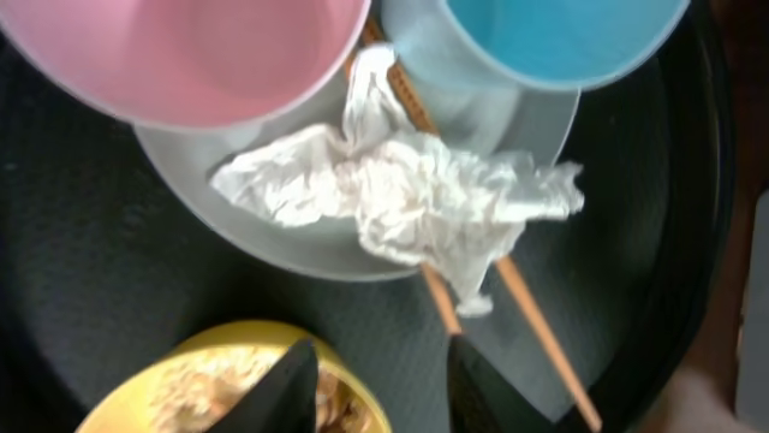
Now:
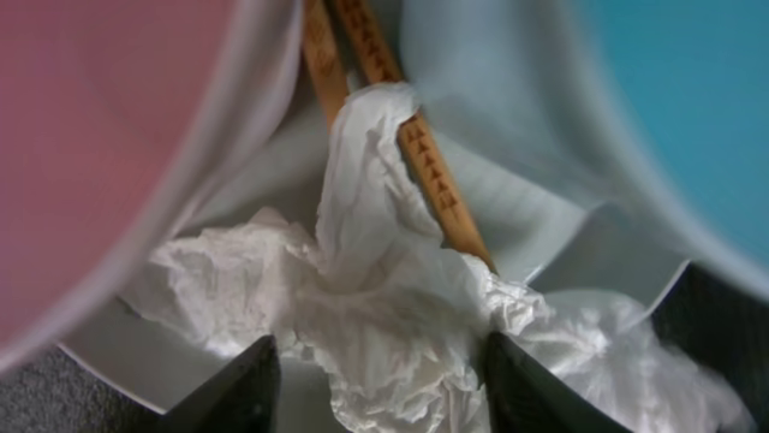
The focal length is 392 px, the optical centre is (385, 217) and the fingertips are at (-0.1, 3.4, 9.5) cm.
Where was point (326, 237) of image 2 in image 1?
[349, 132]
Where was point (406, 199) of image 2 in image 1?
[393, 111]
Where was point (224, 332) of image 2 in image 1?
[287, 204]
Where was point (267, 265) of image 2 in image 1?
[316, 157]
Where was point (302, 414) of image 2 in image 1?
[339, 260]
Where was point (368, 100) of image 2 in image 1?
[369, 54]
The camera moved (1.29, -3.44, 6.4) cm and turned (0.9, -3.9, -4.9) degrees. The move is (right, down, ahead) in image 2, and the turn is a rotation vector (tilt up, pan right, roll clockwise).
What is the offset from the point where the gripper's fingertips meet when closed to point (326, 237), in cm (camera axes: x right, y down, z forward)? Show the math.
In image 1: (349, 132)
Lens distortion: small
Without the rotation = (349, 132) rotated by (-0.9, 3.9, 4.9) degrees = (383, 137)
Parallax in y = 137 - 237 = -100 px
Pixels from centre = 137 - 217 = -80 px
Depth = (focal length * move down - pixels from centre * move ahead) / parallax = (392 * (-3.44) - (-80) * 6.4) / (-100) = (-1348.48 - (-512)) / (-100) = -836.48 / (-100) = 8.4 cm
Right of the camera = (x - centre x) * depth / focal length = (326 - 385) * 8.4 / 392 = -1.3 cm
Down from the camera = (y - centre y) * depth / focal length = (237 - 217) * 8.4 / 392 = 0.4 cm
Offset = (right, down, depth) - fingertips = (-1.3, 0.4, 8.4) - (-0.1, 3.4, 9.5) = (-1.2, -3.0, -1.1) cm
Between the fingers? no
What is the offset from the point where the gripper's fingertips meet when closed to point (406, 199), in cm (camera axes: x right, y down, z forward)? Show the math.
In image 1: (393, 111)
Lens distortion: small
Without the rotation = (393, 111) rotated by (-0.9, 3.9, 4.9) degrees = (428, 119)
Parallax in y = 119 - 199 = -80 px
Pixels from centre = 119 - 217 = -98 px
Depth = (focal length * move down - pixels from centre * move ahead) / parallax = (392 * (-3.44) - (-98) * 6.4) / (-80) = (-1348.48 - (-627.2)) / (-80) = -721.28 / (-80) = 9.0 cm
Right of the camera = (x - centre x) * depth / focal length = (406 - 385) * 9.0 / 392 = 0.5 cm
Down from the camera = (y - centre y) * depth / focal length = (199 - 217) * 9.0 / 392 = -0.4 cm
Offset = (right, down, depth) - fingertips = (0.5, -0.4, 9.0) - (-0.1, 3.4, 9.5) = (0.6, -3.8, -0.5) cm
Between the fingers? no
